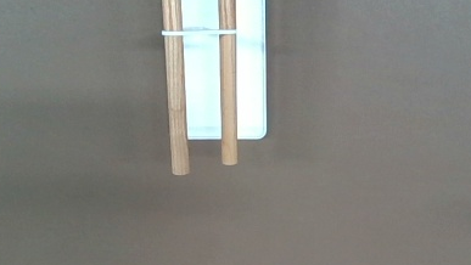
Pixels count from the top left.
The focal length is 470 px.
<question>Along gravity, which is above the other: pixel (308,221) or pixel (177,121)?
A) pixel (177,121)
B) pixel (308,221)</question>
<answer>A)</answer>
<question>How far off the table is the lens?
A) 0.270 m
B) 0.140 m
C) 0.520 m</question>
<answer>C)</answer>
